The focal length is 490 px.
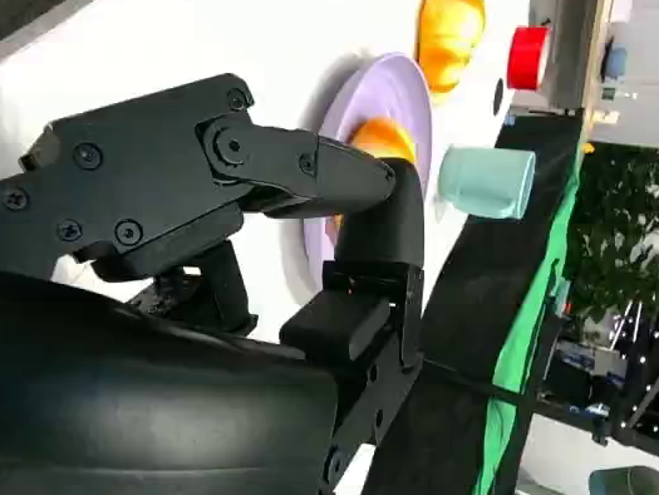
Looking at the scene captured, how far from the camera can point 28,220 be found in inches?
2.55

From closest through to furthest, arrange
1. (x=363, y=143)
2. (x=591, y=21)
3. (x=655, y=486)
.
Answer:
(x=363, y=143)
(x=655, y=486)
(x=591, y=21)

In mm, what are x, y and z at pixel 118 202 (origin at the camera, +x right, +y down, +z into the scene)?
(-31, -6, 72)

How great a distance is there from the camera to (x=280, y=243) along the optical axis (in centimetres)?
31.0

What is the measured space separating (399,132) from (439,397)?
701 millimetres

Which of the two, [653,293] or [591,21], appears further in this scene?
[653,293]

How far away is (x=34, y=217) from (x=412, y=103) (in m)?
0.38

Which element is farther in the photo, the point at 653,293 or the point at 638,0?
the point at 653,293

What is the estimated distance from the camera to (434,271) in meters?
0.65

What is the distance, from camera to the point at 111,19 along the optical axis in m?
0.18

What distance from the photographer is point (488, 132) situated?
2.444 feet

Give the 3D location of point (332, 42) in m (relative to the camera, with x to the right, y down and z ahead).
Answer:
(0.002, -0.129, 0.315)

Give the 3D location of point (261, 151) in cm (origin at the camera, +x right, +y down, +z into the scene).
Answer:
(-1.2, -1.7, 8.8)

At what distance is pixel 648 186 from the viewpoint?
3.74m

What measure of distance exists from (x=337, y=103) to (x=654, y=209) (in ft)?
14.28

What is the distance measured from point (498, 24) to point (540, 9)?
4.900 feet

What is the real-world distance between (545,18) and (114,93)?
2107 mm

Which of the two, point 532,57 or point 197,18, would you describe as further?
point 532,57

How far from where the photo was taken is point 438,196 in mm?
590

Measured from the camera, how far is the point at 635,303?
4.20 meters

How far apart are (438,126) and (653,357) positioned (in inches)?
205.99

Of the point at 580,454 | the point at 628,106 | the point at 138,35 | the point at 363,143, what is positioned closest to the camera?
the point at 138,35

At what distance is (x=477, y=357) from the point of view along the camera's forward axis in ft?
3.03
